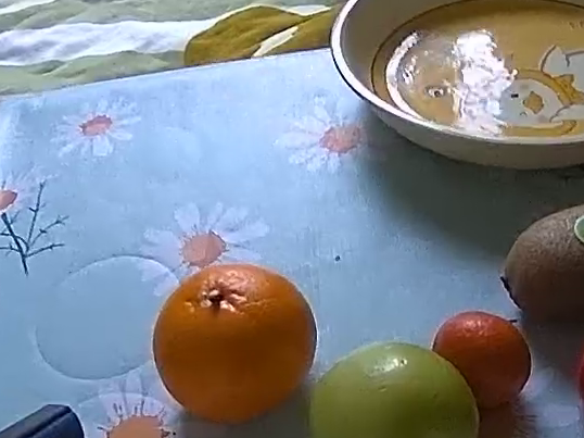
In the picture, if the green apple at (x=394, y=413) slid a little to the left, would the sideways gap between the green apple and the orange at (x=237, y=335) widen?

no

With y pointing up, when moving the mouse from the orange at (x=237, y=335) to the green apple, is the vertical offset negative or positive?

negative

If the green apple tows the orange at (x=237, y=335) behind it, which way is the pair heading in the image, left or right?

right

